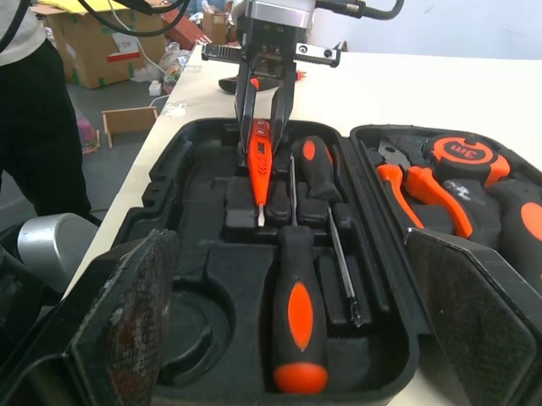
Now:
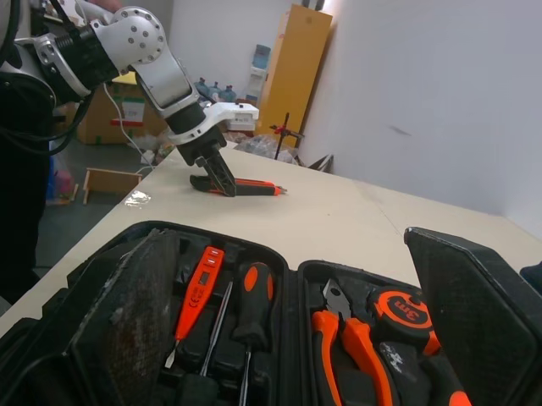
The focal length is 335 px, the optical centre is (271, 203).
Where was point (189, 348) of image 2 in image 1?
[276, 209]
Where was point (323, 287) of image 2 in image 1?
[377, 147]
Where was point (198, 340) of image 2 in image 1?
[281, 203]
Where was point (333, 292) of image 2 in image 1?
[388, 150]
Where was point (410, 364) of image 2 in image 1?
[477, 193]
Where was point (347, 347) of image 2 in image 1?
[414, 190]
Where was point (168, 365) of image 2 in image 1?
[260, 224]
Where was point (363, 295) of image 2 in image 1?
[417, 147]
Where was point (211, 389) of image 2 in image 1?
[308, 233]
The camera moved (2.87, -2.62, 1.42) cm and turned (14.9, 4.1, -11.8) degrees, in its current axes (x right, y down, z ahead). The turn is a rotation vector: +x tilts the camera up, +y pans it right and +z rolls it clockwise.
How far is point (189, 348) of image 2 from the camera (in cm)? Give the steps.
In image 1: (276, 209)
Lens distortion: small
With the camera's turn undone = (276, 209) rotated by (-14.9, -4.1, 11.8) degrees = (241, 296)
Parallax in x = 241 - 189 = 52 px
Pixels from centre = 241 - 271 = -30 px
Depth = (focal length * move right - pixels from centre * move ahead) / parallax = (335 * 2.87 - (-30) * 1.42) / 52 = (961.45 - (-42.6)) / 52 = 1004.05 / 52 = 19.3 cm
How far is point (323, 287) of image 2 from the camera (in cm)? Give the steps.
In image 1: (377, 147)
Lens distortion: small
With the camera's turn undone = (377, 147) rotated by (-14.9, -4.1, 11.8) degrees = (351, 254)
Parallax in y = 254 - 287 = -33 px
Pixels from centre = 254 - 203 = 51 px
Depth = (focal length * move down - pixels from centre * move ahead) / parallax = (335 * (-2.62) - 51 * 1.42) / (-33) = (-877.7 - 72.42) / (-33) = -950.12 / (-33) = 28.8 cm
